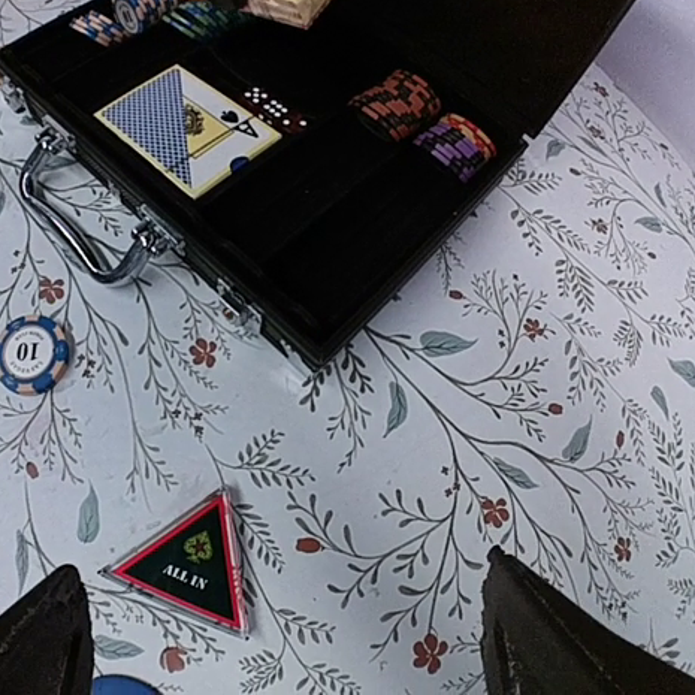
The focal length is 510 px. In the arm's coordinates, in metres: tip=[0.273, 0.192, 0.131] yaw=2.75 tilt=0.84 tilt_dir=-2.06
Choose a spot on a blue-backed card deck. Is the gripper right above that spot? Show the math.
Blue-backed card deck: pixel (193, 133)
Where the gripper would land: (257, 563)
Gap right in the image ≈ -0.036 m
Gap up in the image ≈ 0.213 m
Image right, in the arm's axes = (cos(yaw), sin(yaw)) = (cos(2.75), sin(2.75)) = (-0.924, 0.382)
Image up, in the arm's axes = (-sin(yaw), cos(yaw)) = (-0.382, -0.924)
Move = gap right × image right + gap up × image up = -0.036 × (-0.924, 0.382) + 0.213 × (-0.382, -0.924) = (-0.048, -0.211) m
Target = tip + move = (0.273, 0.192) + (-0.048, -0.211) = (0.225, -0.019) m
Distance to move = √((-0.048)² + (-0.211)²) = 0.216 m
Lined up (within 0.02 m)? 0.216 ≥ 0.02, so no
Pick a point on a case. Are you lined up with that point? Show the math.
Case: pixel (305, 239)
Where the gripper would land: (257, 563)
Gap right in the image ≈ 0.022 m
Gap up in the image ≈ 0.145 m
Image right, in the arm's axes = (cos(yaw), sin(yaw)) = (cos(2.75), sin(2.75)) = (-0.924, 0.382)
Image up, in the arm's axes = (-sin(yaw), cos(yaw)) = (-0.382, -0.924)
Move = gap right × image right + gap up × image up = 0.022 × (-0.924, 0.382) + 0.145 × (-0.382, -0.924) = (-0.076, -0.126) m
Target = tip + move = (0.273, 0.192) + (-0.076, -0.126) = (0.197, 0.066) m
Distance to move = √((-0.076)² + (-0.126)²) = 0.147 m
Lined up (within 0.02 m)? 0.147 ≥ 0.02, so no
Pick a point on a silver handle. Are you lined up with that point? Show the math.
Silver handle: pixel (150, 242)
Where the gripper would land: (257, 563)
Gap right in the image ≈ -0.052 m
Gap up in the image ≈ 0.143 m
Image right, in the arm's axes = (cos(yaw), sin(yaw)) = (cos(2.75), sin(2.75)) = (-0.924, 0.382)
Image up, in the arm's axes = (-sin(yaw), cos(yaw)) = (-0.382, -0.924)
Move = gap right × image right + gap up × image up = -0.052 × (-0.924, 0.382) + 0.143 × (-0.382, -0.924) = (-0.007, -0.152) m
Target = tip + move = (0.273, 0.192) + (-0.007, -0.152) = (0.266, 0.040) m
Distance to move = √((-0.007)² + (-0.152)²) = 0.152 m
Lined up (within 0.02 m)? 0.152 ≥ 0.02, so no
